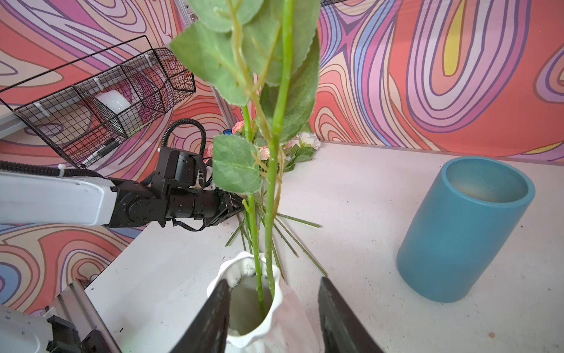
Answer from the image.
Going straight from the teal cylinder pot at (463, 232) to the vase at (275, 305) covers 22.2 centimetres.
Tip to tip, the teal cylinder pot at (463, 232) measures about 22.0 centimetres.
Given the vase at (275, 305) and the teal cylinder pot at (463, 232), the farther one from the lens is the teal cylinder pot.
